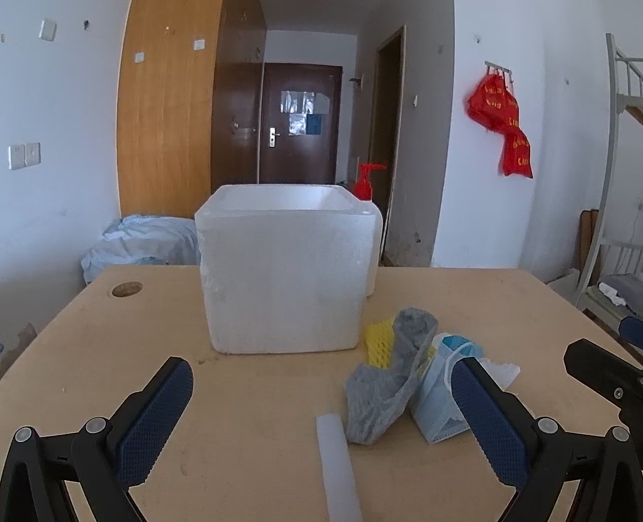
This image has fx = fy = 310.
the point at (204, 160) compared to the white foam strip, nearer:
The white foam strip
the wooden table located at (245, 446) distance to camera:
21cm
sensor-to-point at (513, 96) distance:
132cm
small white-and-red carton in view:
No
